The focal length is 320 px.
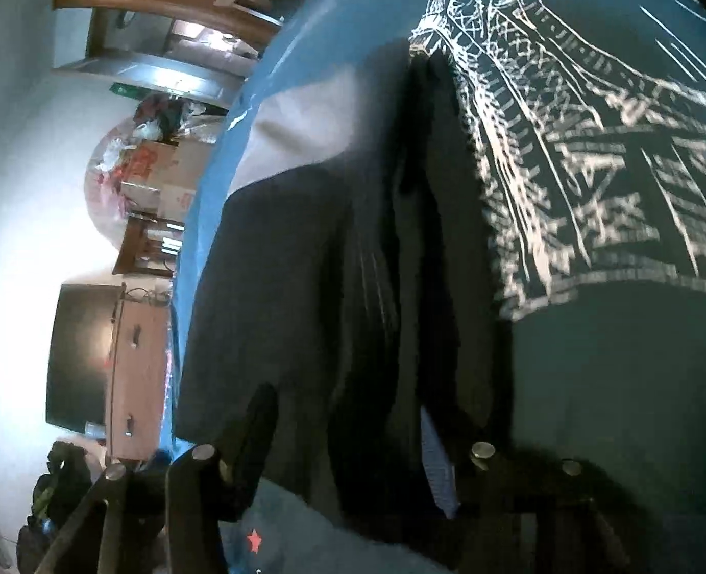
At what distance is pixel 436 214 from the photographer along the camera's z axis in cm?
13.6

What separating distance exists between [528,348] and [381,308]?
0.062 m

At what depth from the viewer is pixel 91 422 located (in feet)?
3.948

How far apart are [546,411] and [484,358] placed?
0.031 metres

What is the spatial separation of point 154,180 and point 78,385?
1.317 metres

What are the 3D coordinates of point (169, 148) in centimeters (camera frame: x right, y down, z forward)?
(-118.4, -93.4, 166.1)

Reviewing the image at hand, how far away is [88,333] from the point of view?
135.2 cm

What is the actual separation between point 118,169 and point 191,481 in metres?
2.201

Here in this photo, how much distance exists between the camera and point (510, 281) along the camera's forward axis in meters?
0.103

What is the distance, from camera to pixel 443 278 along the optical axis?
0.126 meters

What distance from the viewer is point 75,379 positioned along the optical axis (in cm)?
124.3

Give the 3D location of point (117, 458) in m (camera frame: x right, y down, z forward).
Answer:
(-1.278, 0.901, 1.151)

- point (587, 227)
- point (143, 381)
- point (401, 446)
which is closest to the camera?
point (587, 227)

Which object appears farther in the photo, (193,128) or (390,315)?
(193,128)

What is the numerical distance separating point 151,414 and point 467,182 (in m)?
1.818

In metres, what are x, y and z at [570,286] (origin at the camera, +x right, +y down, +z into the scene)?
(0.069, -0.002, 0.083)

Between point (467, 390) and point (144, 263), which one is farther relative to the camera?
point (144, 263)

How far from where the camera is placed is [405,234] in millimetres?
142

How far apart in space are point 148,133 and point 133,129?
0.200 m

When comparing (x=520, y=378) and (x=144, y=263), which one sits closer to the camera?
(x=520, y=378)

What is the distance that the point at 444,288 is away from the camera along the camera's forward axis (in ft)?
0.407

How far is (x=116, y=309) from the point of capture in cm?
136.2

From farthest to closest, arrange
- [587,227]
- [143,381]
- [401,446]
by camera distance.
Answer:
1. [143,381]
2. [401,446]
3. [587,227]
